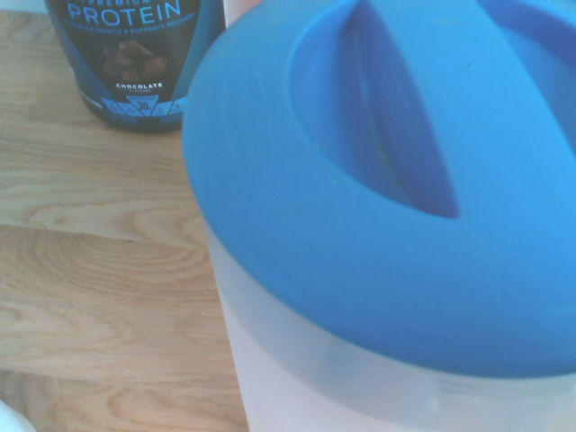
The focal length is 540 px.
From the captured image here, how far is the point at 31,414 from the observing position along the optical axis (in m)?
0.324

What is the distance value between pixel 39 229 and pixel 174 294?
0.113m

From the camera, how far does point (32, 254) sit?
0.384 m

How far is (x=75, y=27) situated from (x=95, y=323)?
0.200 metres

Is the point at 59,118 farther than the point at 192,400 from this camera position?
Yes

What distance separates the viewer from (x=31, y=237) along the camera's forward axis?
0.391m

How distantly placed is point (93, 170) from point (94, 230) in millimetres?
57

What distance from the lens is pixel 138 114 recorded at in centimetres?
43.3

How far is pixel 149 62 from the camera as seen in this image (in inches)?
15.67

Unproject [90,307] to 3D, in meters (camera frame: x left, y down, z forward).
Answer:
(0.131, 0.060, 0.364)

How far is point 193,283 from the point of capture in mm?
377

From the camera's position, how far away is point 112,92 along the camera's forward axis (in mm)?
417

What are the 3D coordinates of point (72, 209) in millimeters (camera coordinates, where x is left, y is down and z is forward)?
(159, -6, 407)

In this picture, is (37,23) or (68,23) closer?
(68,23)

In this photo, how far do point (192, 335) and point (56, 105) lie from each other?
0.795ft

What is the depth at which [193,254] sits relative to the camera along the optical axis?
1.279 ft
